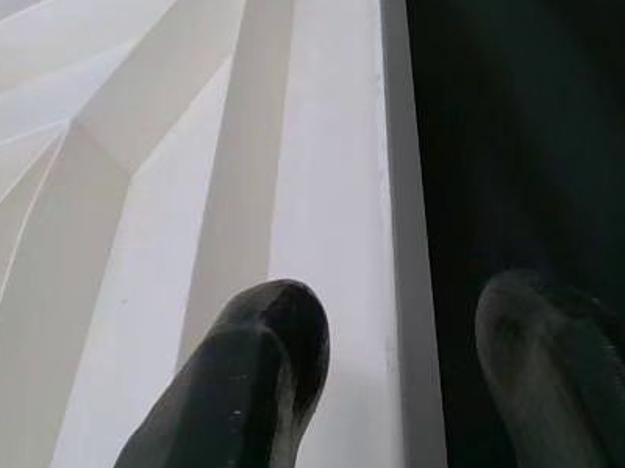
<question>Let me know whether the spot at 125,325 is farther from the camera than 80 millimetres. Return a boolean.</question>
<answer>True</answer>
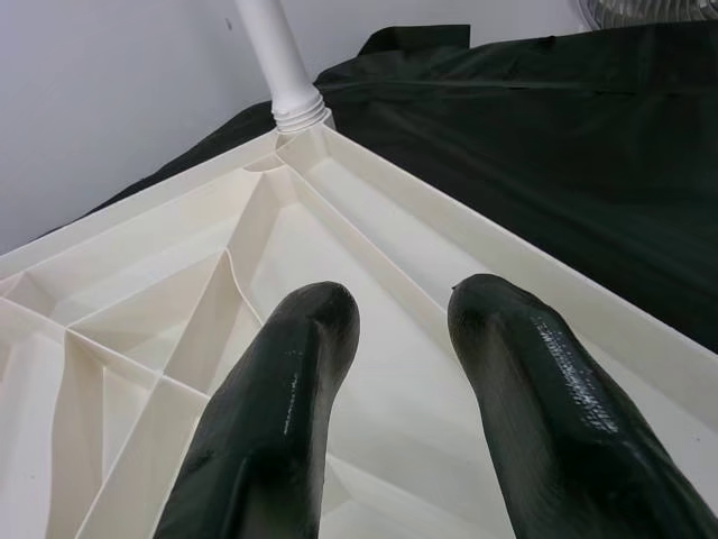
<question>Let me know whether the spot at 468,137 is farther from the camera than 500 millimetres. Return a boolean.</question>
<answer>False</answer>
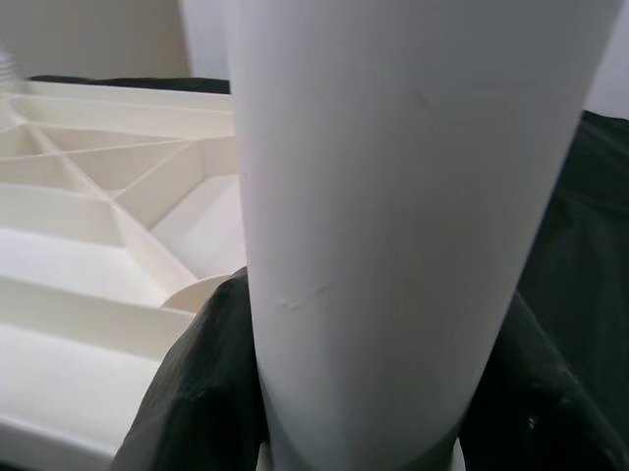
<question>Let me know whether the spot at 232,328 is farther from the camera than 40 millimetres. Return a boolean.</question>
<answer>True</answer>
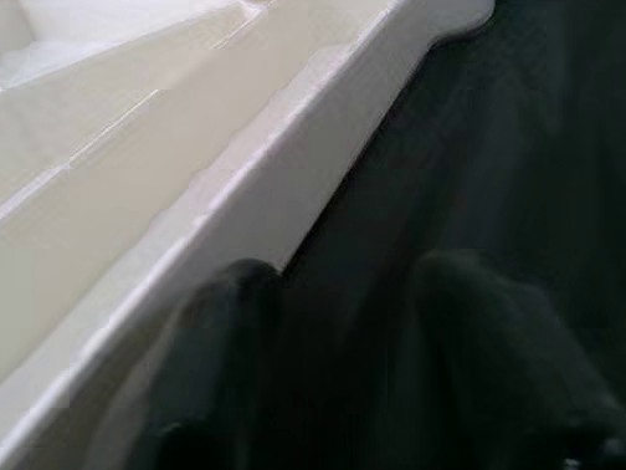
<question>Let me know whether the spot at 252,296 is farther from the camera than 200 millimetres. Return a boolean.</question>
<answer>False</answer>
